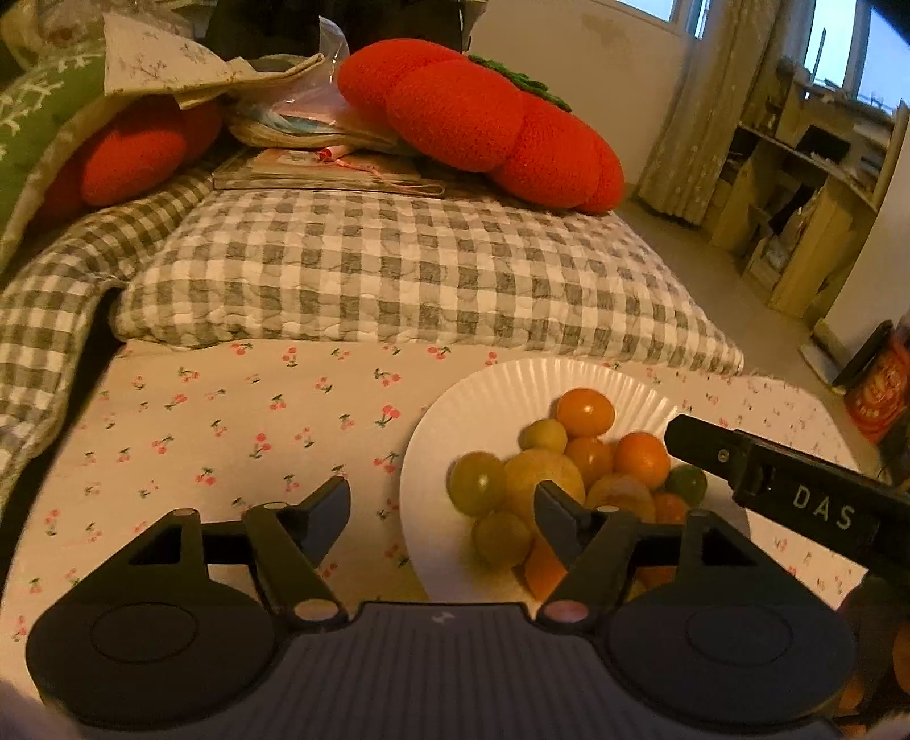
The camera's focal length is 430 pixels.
Q: What's the minimum gripper opening that fits around the green fruit at (x=478, y=476) (inches)?
A: 1.1 inches or so.
Q: Tell me how far into the scene the grey checked bed cover at (x=257, y=263) sits, measured from the camera. Answer in inches.
A: The depth is 11.1 inches.
Q: Work out whether the green fruit at (x=478, y=476) or the cherry-print cloth is the more distant one.
A: The cherry-print cloth is more distant.
Q: Tell me how far into the scene the white plate sits, measured from the camera. Answer in inches.
A: Its depth is about 9.7 inches.
Q: Measure how far the grey checked bed cover at (x=257, y=263) and the cherry-print cloth at (x=222, y=430) are from each other. Answer in inches.
A: Around 4.9 inches, point to point.
